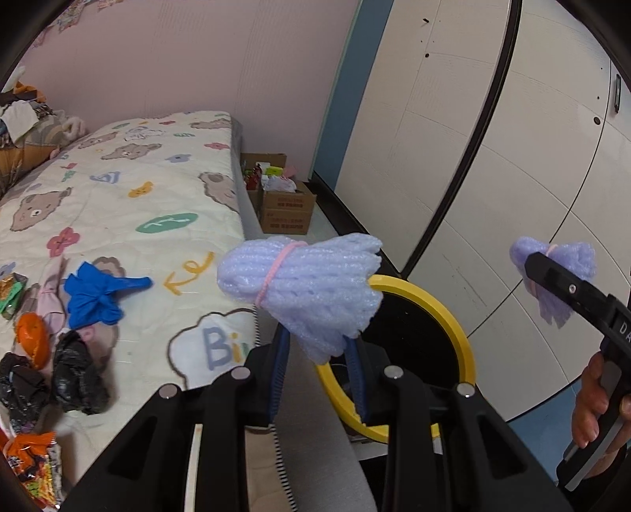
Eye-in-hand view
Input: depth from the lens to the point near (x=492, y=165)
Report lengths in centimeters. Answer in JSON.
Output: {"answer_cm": 55.9}
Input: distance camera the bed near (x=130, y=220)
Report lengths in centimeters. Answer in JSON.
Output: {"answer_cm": 32.3}
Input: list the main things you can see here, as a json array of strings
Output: ["bed", "bubble wrap bundles", "black gripper", "bin with a yellow rim", "cardboard box", "blue crumpled plastic", "black crumpled plastic", "orange crumpled plastic", "snack wrapper", "hand", "white panels", "pink wall"]
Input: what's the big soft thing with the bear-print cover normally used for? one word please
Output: sleeping
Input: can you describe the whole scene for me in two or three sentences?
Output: a black gripper is holding a roll of pale purple bubble wrap tied with a pink band, near a black bin with a yellow rim. to the left is a bed with a cartoon bear cover, with crumpled bags and wrappers lying on it. there's a pink wall and a cardboard box at the back, white panels on the right, and a hand holding another black tool with a similar purple bundle.
